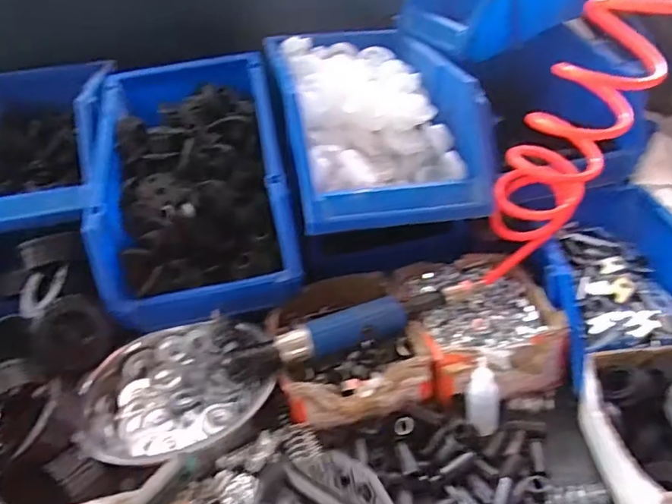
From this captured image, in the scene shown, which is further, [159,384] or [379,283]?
[379,283]

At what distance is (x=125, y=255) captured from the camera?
0.556m

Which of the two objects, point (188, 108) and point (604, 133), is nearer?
point (604, 133)

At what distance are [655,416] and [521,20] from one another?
0.494 m

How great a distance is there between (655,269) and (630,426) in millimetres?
234

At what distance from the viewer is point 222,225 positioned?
2.044ft

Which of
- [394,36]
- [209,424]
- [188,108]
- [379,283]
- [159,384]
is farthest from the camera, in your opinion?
[394,36]

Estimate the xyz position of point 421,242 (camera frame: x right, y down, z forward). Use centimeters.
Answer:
(10.5, -1.2, 68.0)

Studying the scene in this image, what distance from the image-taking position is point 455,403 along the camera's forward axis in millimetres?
513

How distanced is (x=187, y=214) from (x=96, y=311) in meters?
0.134

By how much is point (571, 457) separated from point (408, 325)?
0.603 ft

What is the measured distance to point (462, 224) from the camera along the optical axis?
668 mm

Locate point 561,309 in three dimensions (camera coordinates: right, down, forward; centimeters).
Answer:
(21.4, 5.4, 52.4)

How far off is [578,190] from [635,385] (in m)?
0.206

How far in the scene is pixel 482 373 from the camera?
48.4 centimetres

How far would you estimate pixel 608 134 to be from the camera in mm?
516

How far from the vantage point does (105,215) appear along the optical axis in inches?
21.42

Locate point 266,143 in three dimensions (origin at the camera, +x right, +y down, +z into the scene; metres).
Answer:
(-0.075, -0.118, 0.601)

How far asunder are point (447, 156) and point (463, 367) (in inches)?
9.21

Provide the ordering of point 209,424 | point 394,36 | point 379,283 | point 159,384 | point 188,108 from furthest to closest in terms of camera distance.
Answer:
1. point 394,36
2. point 188,108
3. point 379,283
4. point 159,384
5. point 209,424

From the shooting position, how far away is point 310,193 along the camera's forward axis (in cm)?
53.4

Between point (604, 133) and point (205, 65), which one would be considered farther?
point (205, 65)

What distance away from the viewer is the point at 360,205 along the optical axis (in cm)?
55.3
